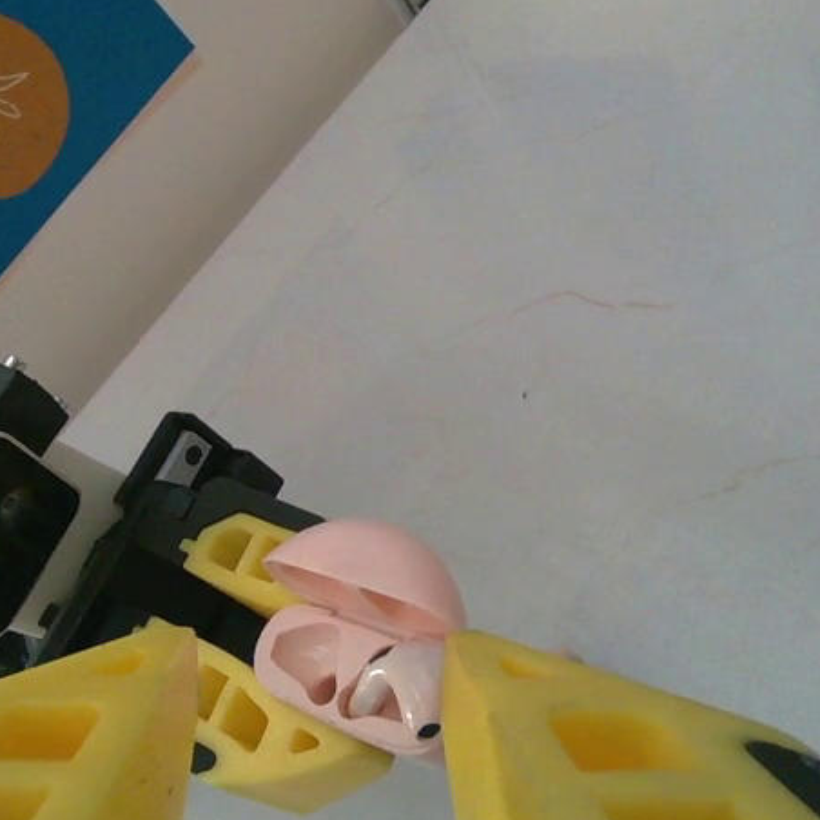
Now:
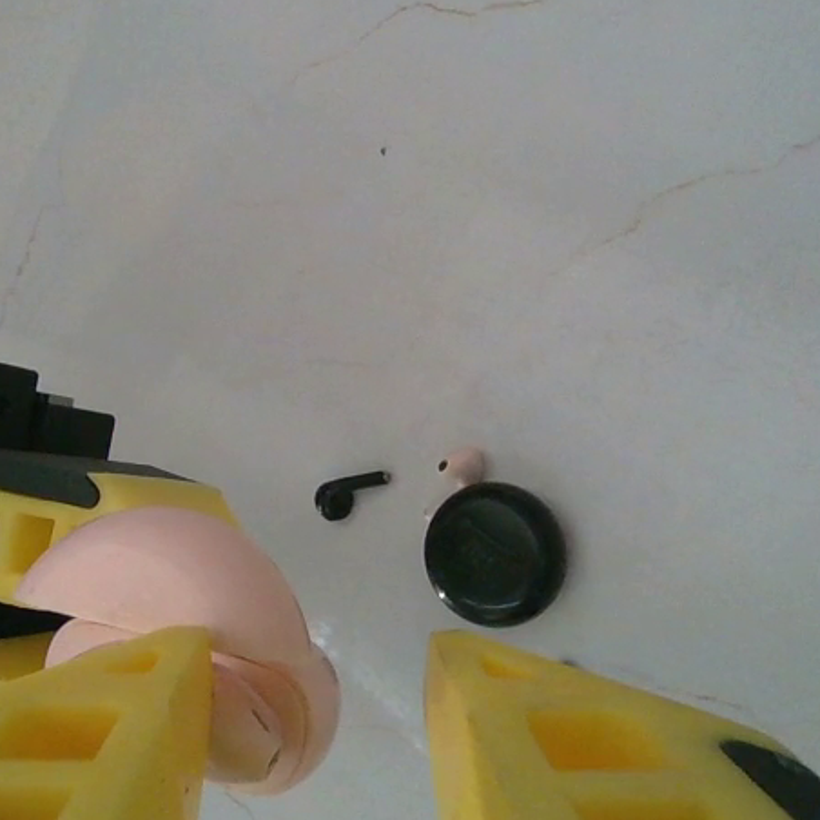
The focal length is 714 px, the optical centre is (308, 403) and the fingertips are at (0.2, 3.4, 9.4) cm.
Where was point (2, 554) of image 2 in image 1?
[247, 561]
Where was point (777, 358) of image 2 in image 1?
out of view
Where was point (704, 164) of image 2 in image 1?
[798, 446]
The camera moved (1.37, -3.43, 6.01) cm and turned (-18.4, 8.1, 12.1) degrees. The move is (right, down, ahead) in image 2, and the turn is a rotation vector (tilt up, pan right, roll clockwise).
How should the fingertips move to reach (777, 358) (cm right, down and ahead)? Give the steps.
Match in image 1: out of view, so can't triangulate
Estimated depth: about 21.7 cm
Right of the camera: about 14.5 cm
Down from the camera: about -1.4 cm
Offset = (right, down, depth) - fingertips = (14.5, -1.4, 21.7) - (0.2, 3.4, 9.4) = (14.3, -4.8, 12.3) cm
Between the fingers? no
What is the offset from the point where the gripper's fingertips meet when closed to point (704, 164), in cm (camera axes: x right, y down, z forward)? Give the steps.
Match in image 1: (798, 446)
Lens distortion: small
Without the rotation = (798, 446) rotated by (18.4, -8.1, -12.1) degrees = (658, 127)
Parallax in x = 658 - 704 = -46 px
Pixels from centre = 658 - 308 = 350 px
Depth = (focal length * move right - pixels from centre * move ahead) / parallax = (714 * 1.37 - 350 * 6.01) / (-46) = (978.18 - 2103.5) / (-46) = -1125.32 / (-46) = 24.5 cm
Right of the camera: about 13.8 cm
Down from the camera: about -8.4 cm
Offset = (right, down, depth) - fingertips = (13.8, -8.4, 24.5) - (0.2, 3.4, 9.4) = (13.6, -11.8, 15.1) cm
Between the fingers? no
